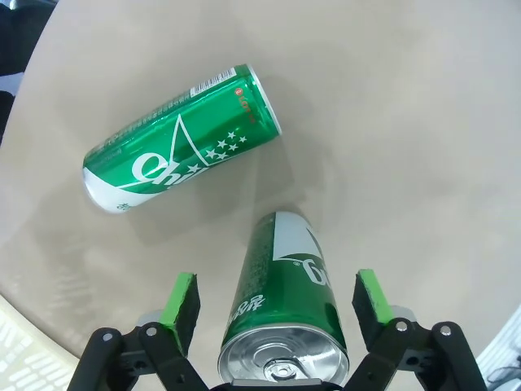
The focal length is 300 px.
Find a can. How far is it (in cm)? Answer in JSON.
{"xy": [223, 117], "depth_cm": 16.1}
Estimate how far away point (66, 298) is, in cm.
25.6
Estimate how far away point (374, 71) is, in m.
0.190
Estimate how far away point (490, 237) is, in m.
0.216
